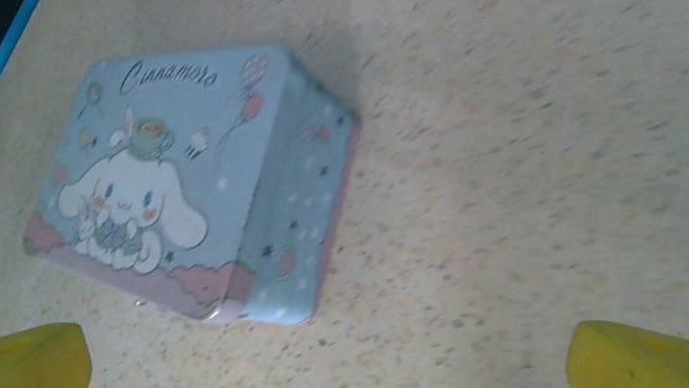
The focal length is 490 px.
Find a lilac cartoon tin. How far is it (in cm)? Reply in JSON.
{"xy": [195, 183], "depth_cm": 22.6}
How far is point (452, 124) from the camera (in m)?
0.25
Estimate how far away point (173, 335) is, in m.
0.30
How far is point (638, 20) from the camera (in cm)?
21.6
